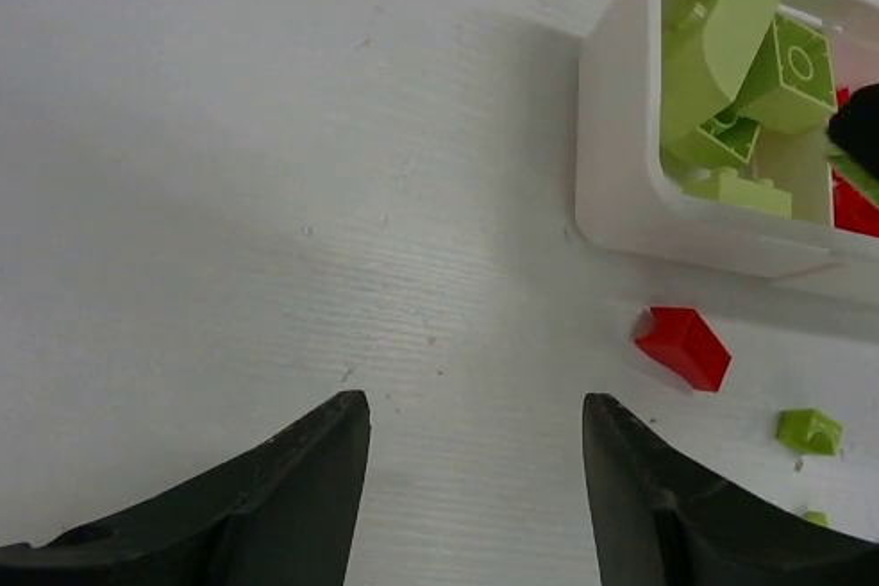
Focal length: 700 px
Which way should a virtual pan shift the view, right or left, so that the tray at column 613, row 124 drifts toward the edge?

Left.

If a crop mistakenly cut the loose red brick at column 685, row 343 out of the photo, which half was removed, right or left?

Right.

